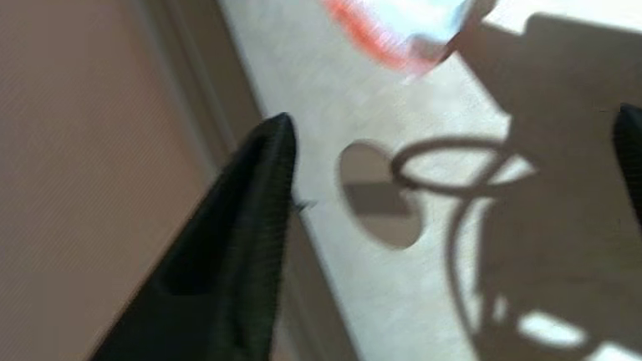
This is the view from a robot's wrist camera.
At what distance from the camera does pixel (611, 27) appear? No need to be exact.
roughly 16cm
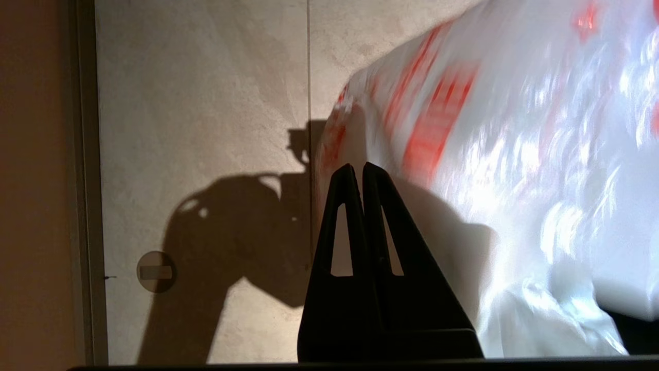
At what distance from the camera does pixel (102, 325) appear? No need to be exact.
roughly 49cm
